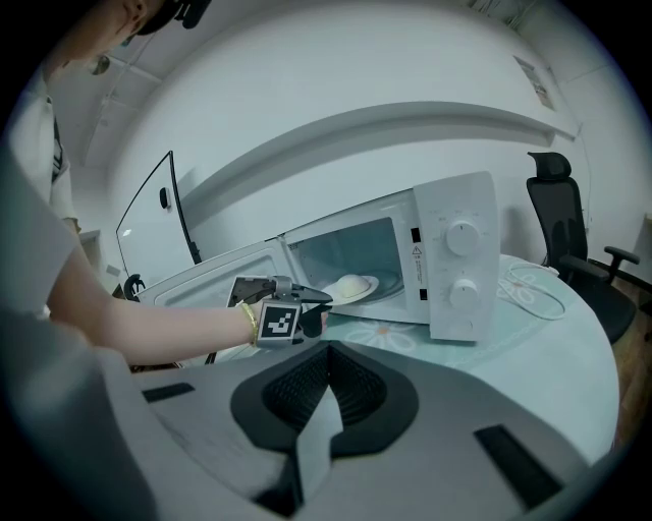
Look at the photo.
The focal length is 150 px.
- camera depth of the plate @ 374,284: 0.367 metres
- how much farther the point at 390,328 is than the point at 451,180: 0.167 metres
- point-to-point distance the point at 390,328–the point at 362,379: 0.266 metres
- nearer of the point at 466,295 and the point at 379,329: The point at 466,295
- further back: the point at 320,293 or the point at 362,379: The point at 320,293
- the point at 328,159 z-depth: 0.733 metres
